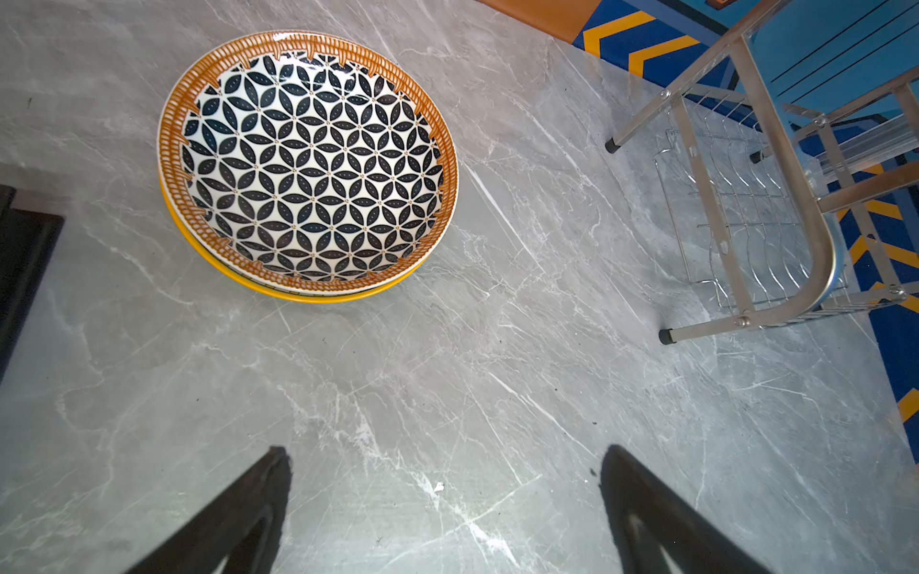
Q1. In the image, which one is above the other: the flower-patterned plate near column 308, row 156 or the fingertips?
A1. the flower-patterned plate near column 308, row 156

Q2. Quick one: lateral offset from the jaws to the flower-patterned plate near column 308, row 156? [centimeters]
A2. left by 11.6 centimeters

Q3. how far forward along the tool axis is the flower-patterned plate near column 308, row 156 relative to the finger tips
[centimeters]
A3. 21.8 centimeters

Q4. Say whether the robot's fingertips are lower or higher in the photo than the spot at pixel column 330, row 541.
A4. higher

